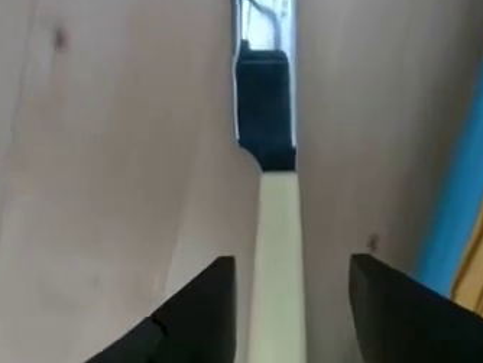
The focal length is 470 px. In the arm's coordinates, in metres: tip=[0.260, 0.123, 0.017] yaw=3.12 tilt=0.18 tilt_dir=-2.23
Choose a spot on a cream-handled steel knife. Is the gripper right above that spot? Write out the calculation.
Cream-handled steel knife: at (271, 213)
Spot straight below the gripper: (275, 246)
Error right in the picture ≈ -0.001 m
Error up in the picture ≈ 0.009 m
Picture right, in the arm's axes = (cos(yaw), sin(yaw)) = (cos(3.12), sin(3.12)) = (-1.000, 0.022)
Picture up, in the arm's axes = (-sin(yaw), cos(yaw)) = (-0.022, -1.000)
Move = error right × picture right + error up × picture up = -0.001 × (-1.000, 0.022) + 0.009 × (-0.022, -1.000) = (0.001, -0.009) m
New position = tip + move = (0.260, 0.123) + (0.001, -0.009) = (0.261, 0.114) m
Length of the move = √(0.001² + (-0.009)²) = 0.009 m
Lined up (within 0.02 m)? 0.009 < 0.02, so yes
